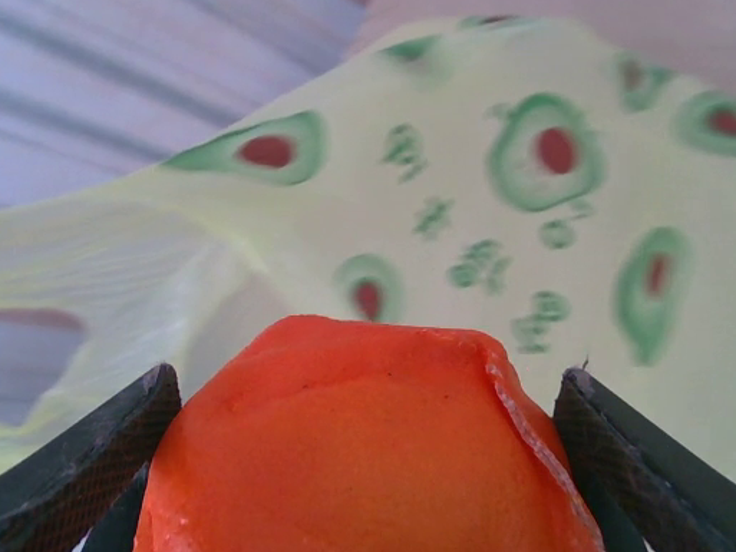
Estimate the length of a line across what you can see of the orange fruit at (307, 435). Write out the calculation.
True size ≈ 5.6 cm
Edges: (165, 435), (557, 435)
Apparent size = 557 - 165 = 392 px
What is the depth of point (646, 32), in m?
0.406
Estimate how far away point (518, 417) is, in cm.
7.6
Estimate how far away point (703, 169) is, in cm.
27.3
